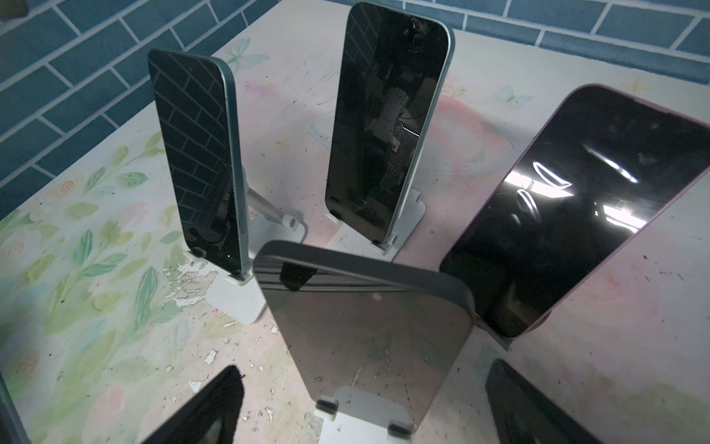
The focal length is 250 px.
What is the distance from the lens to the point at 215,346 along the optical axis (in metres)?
0.244

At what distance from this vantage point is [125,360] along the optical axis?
25.1 centimetres

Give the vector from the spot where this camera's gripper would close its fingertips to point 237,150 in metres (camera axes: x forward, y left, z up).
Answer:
(0.071, 0.081, 0.100)

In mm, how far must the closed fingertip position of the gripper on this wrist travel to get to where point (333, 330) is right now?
17

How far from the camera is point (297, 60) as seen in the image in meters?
0.455

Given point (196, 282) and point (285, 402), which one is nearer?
point (285, 402)

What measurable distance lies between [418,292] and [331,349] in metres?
0.059

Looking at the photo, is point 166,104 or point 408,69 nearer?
point 408,69

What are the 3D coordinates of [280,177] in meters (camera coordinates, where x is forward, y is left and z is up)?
(0.330, 0.103, 0.064)

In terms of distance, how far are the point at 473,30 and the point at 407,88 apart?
1.467 feet

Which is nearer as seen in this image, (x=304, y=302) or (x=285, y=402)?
(x=304, y=302)

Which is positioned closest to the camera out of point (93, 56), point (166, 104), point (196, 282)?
point (166, 104)

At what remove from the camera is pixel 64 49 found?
15.38 inches

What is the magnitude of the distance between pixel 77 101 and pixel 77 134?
0.169 feet

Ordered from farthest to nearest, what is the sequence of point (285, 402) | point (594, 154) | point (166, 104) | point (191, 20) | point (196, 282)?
point (191, 20) → point (196, 282) → point (285, 402) → point (166, 104) → point (594, 154)

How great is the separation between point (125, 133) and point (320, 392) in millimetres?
513

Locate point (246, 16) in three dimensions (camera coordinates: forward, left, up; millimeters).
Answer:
(573, 258, 458)

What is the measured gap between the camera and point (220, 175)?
0.573 feet

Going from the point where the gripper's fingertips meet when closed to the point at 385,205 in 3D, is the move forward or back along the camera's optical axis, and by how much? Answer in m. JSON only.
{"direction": "forward", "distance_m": 0.099}

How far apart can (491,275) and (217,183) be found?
207mm

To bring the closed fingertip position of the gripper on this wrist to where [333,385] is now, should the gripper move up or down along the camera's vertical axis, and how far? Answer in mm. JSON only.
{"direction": "down", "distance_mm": 31}

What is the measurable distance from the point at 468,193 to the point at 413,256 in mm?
98

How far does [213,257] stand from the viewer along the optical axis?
8.59 inches

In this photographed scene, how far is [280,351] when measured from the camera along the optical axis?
0.234m

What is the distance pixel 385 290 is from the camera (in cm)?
7.5

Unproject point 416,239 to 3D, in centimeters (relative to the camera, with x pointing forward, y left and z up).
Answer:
(26.7, -6.2, -1.0)

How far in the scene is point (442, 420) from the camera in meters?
0.197
